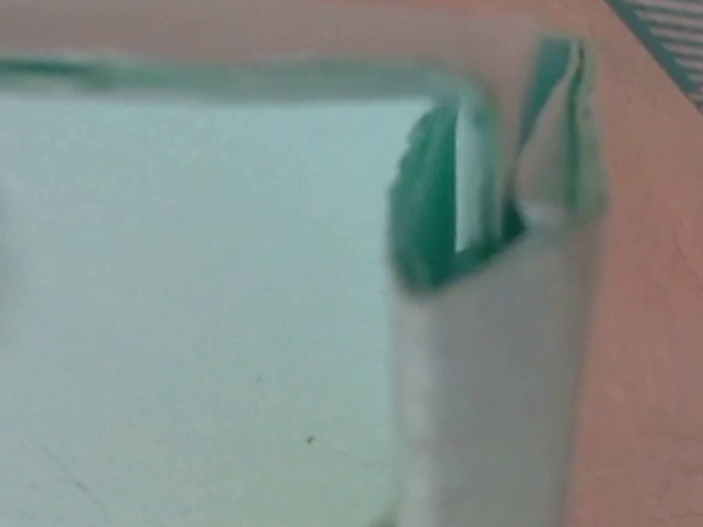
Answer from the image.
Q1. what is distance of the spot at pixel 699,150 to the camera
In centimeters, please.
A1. approx. 43.7 centimeters

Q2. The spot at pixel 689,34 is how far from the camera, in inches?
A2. approx. 17.5 inches

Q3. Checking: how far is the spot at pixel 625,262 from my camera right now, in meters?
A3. approx. 0.376 meters

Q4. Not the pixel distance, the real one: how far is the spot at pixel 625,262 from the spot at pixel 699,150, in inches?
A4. approx. 4.2 inches

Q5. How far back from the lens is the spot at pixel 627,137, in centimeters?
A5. approx. 40.2 centimeters

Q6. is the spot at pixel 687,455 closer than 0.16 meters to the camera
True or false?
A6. false

